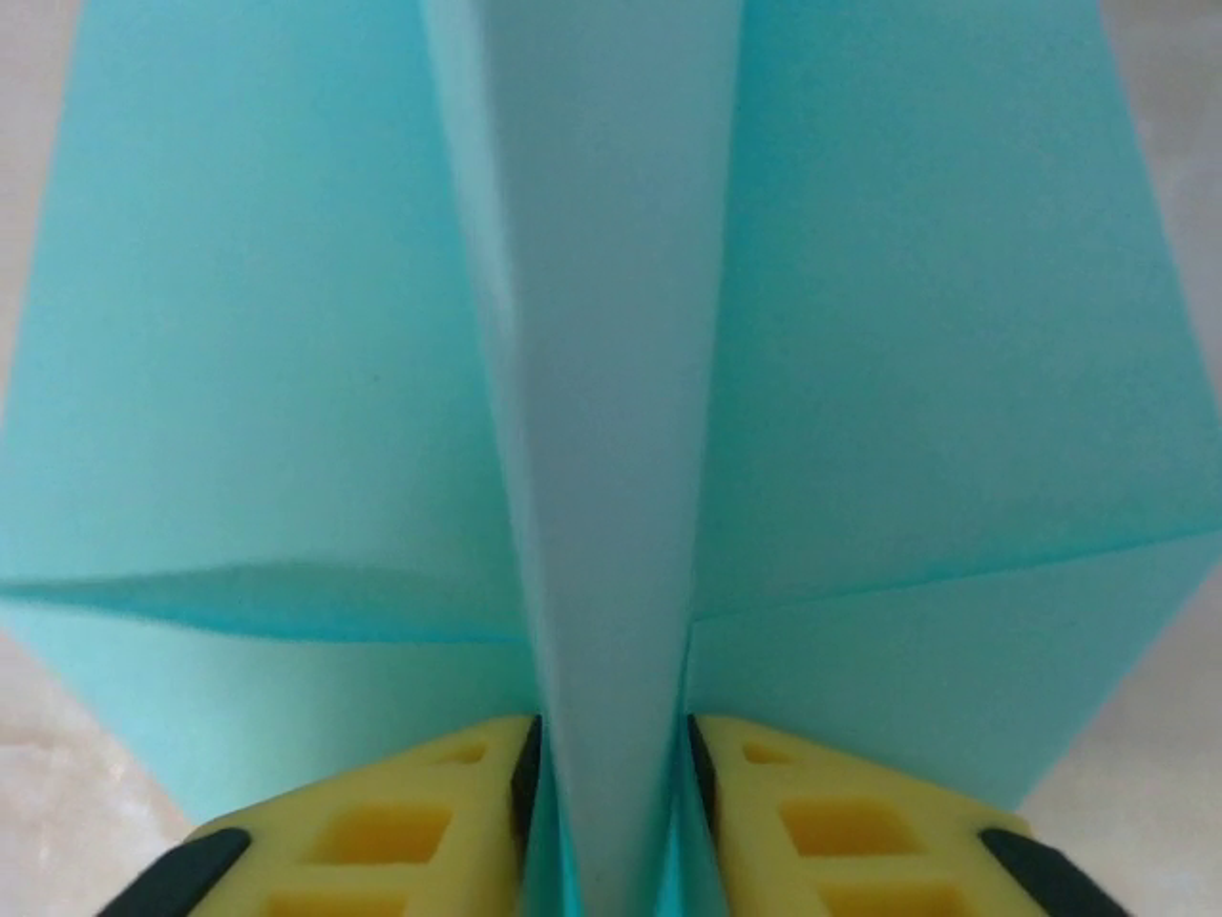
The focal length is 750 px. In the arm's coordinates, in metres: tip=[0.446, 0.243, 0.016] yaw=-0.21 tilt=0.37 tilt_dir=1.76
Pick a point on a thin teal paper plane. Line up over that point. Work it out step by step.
Thin teal paper plane: at (898, 344)
Spot straight below the gripper: (616, 750)
Offset right in the image: about 0.033 m
Offset up in the image: about 0.049 m
Image right, in the arm's axes = (cos(yaw), sin(yaw)) = (cos(-0.21), sin(-0.21)) = (0.978, -0.208)
Image up, in the arm's axes = (-sin(yaw), cos(yaw)) = (0.208, 0.978)
Move = offset right * image right + offset up * image up = 0.033 * (0.978, -0.208) + 0.049 * (0.208, 0.978) = (0.042, 0.041) m
Goal = tip + move = (0.446, 0.243) + (0.042, 0.041) = (0.488, 0.284) m
Length of the move = sqrt(0.042^2 + 0.041^2) = 0.059 m
Lined up already (within 0.02 m)? 0.059 >= 0.02, so no
